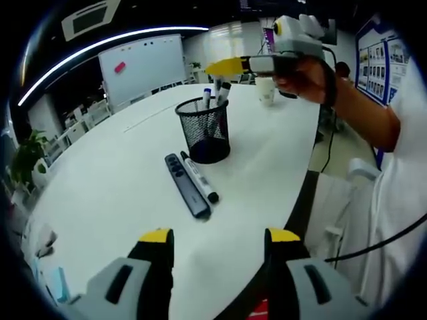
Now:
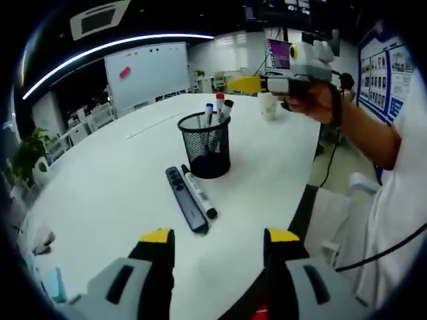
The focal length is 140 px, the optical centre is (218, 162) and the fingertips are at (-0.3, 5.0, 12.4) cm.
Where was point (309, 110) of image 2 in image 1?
[299, 89]
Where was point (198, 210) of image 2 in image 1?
[199, 195]
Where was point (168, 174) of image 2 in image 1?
[167, 161]
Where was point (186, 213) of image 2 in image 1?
[187, 198]
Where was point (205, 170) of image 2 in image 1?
[204, 155]
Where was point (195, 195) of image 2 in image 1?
[196, 180]
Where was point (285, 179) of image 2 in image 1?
[286, 163]
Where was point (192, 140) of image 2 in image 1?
[190, 124]
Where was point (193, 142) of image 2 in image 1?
[192, 126]
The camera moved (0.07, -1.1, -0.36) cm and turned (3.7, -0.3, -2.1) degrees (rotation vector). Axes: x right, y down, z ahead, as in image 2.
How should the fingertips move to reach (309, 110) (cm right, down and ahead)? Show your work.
Same point in image 1: (299, 89)
Lens distortion: too large to triangulate
Depth by eye ≈ 19.8 cm
Right of the camera ≈ 16.0 cm
Down from the camera ≈ -9.2 cm
Offset = (right, down, depth) - fingertips = (16.0, -9.2, 19.8) - (-0.3, 5.0, 12.4) = (16.3, -14.2, 7.4) cm
Is that point where the fingertips would close? no
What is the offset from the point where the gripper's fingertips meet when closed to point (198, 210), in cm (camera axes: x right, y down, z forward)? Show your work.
Same point in image 1: (199, 195)
Lens distortion: small
Corrected for the turn = (199, 195) rotated by (-3.7, 0.3, 2.1) degrees = (198, 204)
Parallax in y = 204 - 210 = -6 px, too small to triangulate
Depth by eye ≈ 18.5 cm
Right of the camera ≈ -2.8 cm
Down from the camera ≈ 6.7 cm
Offset = (right, down, depth) - fingertips = (-2.8, 6.7, 18.5) - (-0.3, 5.0, 12.4) = (-2.5, 1.7, 6.1) cm
Is that point where the fingertips would close? no
